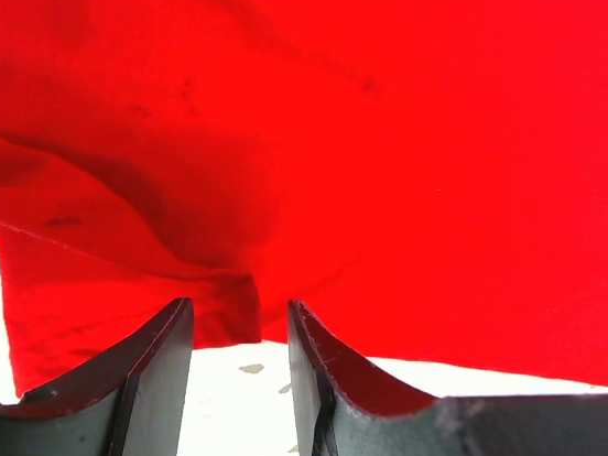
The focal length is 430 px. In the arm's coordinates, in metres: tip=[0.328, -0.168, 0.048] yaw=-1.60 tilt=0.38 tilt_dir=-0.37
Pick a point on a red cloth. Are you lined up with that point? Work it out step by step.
Red cloth: at (371, 145)
Spot straight below the gripper: (231, 258)
Error right in the picture ≈ 0.055 m
Error up in the picture ≈ 0.047 m
Picture right, in the arm's axes = (cos(yaw), sin(yaw)) = (cos(-1.60), sin(-1.60)) = (-0.029, -1.000)
Picture up, in the arm's axes = (-sin(yaw), cos(yaw)) = (1.000, -0.029)
Move = error right * picture right + error up * picture up = 0.055 * (-0.029, -1.000) + 0.047 * (1.000, -0.029) = (0.045, -0.056) m
New position = tip + move = (0.328, -0.168) + (0.045, -0.056) = (0.373, -0.224) m
Distance to move = sqrt(0.045^2 + (-0.056)^2) = 0.072 m
Lined up (within 0.02 m)? 0.072 >= 0.02, so no
